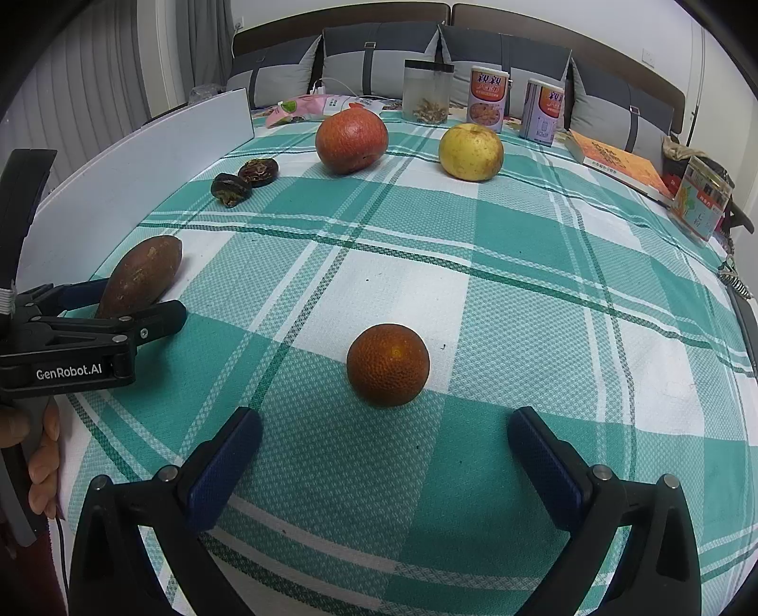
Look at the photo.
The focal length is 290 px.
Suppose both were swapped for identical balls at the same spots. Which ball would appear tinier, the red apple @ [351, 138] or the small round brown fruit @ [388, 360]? The red apple.
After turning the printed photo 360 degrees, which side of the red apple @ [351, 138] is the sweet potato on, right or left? Left.
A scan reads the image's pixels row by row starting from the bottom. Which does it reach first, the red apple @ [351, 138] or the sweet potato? The sweet potato.
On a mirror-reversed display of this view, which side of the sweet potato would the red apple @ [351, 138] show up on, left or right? Left.
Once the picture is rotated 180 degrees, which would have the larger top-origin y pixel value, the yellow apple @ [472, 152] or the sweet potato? The yellow apple.
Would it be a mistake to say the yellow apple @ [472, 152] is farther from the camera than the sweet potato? No.
